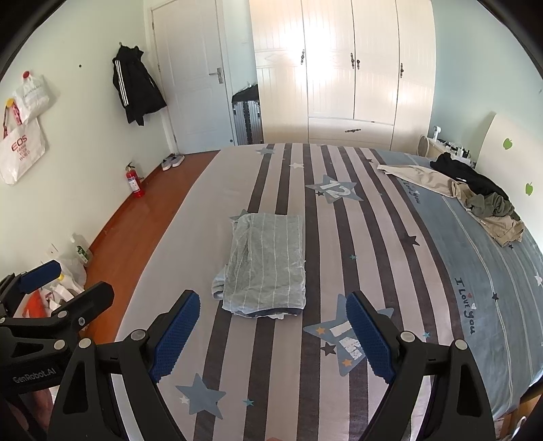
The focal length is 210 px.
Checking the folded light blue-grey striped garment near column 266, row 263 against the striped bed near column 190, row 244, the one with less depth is the folded light blue-grey striped garment.
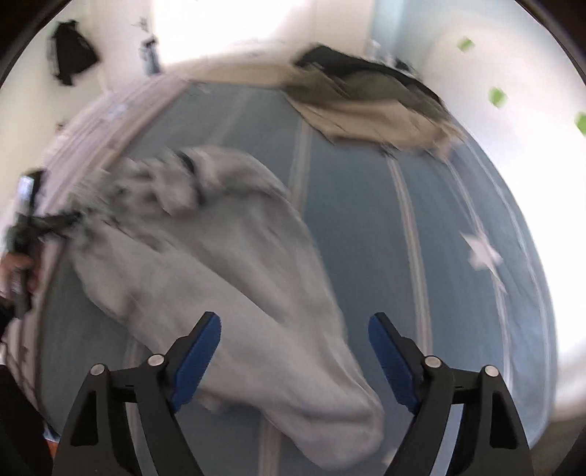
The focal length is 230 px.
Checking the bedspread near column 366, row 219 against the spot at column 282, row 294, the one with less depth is the spot at column 282, row 294.
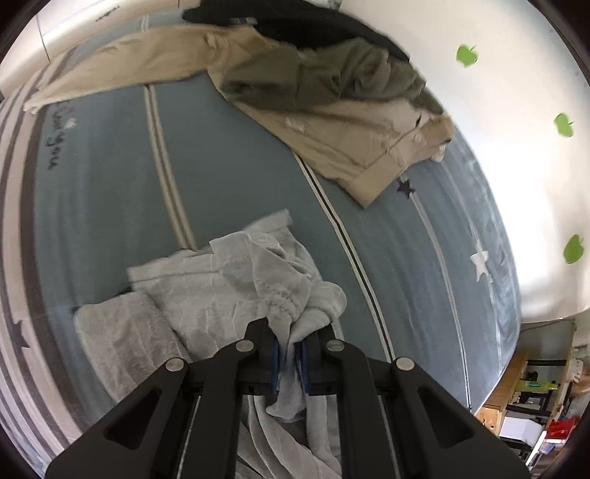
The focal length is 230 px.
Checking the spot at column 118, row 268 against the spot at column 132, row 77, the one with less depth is the spot at column 118, row 268.
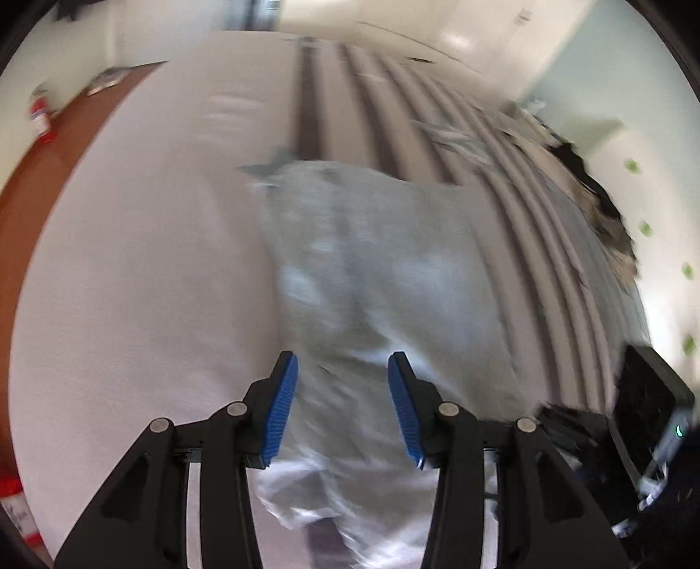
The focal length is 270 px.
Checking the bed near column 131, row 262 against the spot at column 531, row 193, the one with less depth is the bed near column 131, row 262.
